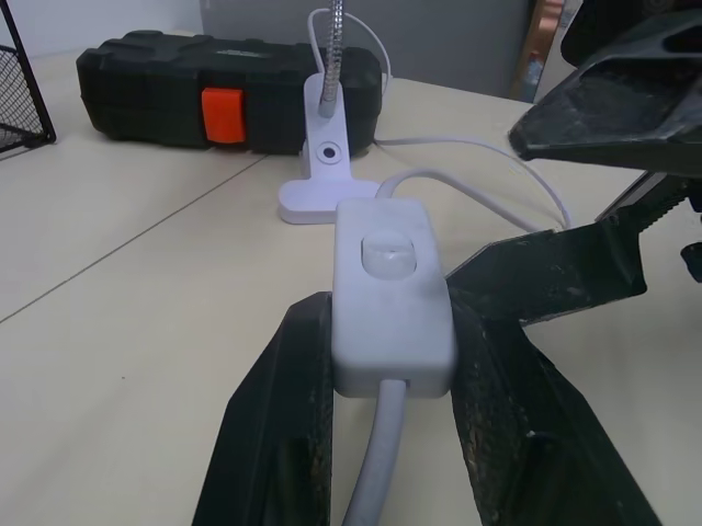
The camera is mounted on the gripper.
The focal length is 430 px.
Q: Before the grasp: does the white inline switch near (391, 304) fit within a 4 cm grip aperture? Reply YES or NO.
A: YES
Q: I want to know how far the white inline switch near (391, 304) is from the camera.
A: ~8.5 cm
